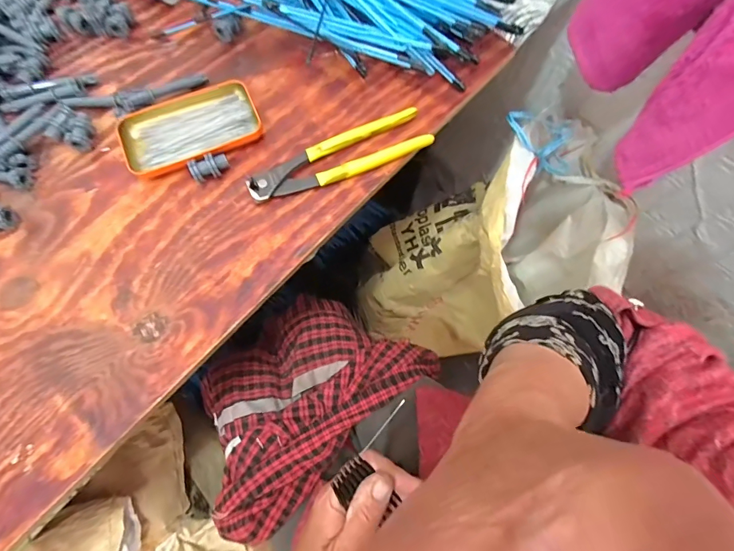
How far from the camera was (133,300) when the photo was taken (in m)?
0.374

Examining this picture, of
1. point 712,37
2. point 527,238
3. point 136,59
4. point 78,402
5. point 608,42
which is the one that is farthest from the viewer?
point 527,238

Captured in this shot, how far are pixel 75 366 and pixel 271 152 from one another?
0.941 feet

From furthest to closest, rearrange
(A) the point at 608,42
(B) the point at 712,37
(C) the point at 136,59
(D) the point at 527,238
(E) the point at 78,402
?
(D) the point at 527,238 > (C) the point at 136,59 > (A) the point at 608,42 > (E) the point at 78,402 > (B) the point at 712,37

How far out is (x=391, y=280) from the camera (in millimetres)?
796

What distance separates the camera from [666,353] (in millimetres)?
230

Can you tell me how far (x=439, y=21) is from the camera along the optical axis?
44.3 centimetres

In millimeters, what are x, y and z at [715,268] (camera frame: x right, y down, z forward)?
(726, -14, 792)

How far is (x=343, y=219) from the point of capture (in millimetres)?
404

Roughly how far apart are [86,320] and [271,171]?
0.232 metres

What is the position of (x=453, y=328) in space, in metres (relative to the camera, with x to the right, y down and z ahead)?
(0.217, 0.132, 0.951)

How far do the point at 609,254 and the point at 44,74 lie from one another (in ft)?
2.411

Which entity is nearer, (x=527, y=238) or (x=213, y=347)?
(x=213, y=347)

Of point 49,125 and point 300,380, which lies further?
point 300,380

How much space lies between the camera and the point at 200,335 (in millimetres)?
365

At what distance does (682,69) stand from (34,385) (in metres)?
0.649

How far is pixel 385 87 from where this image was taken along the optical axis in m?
0.448

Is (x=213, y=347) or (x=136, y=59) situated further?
(x=136, y=59)

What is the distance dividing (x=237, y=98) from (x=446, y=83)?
0.802 ft

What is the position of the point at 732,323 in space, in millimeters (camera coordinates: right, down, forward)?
(836, 111, 870)

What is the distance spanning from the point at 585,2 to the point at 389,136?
252 millimetres

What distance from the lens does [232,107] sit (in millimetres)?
431

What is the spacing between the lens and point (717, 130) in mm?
344
